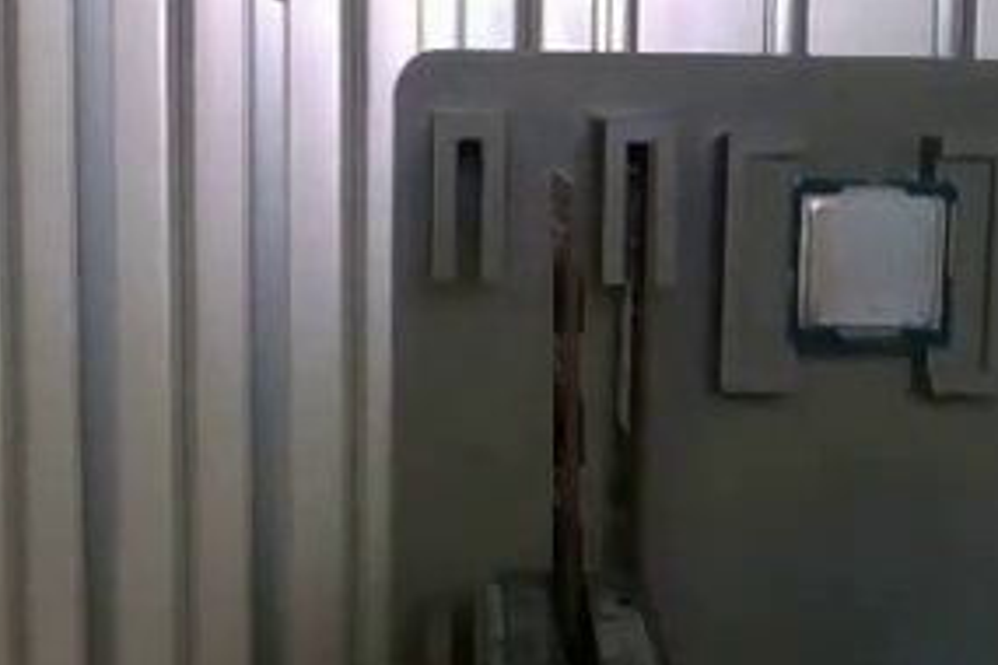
Need depth of the grey holder from the camera. I need it in centimeters. Use a full sentence. The image puts the grey holder at a depth of 31.9 cm.
Give me the depth of the small silver chip. I need it in centimeters. Use a full sentence. From where the picture was taken, the small silver chip is about 30.3 cm away.
How wide do my fingers need to spread to hold the small silver chip in centimeters? Use a full sentence. The small silver chip is approximately 3.3 cm in width.
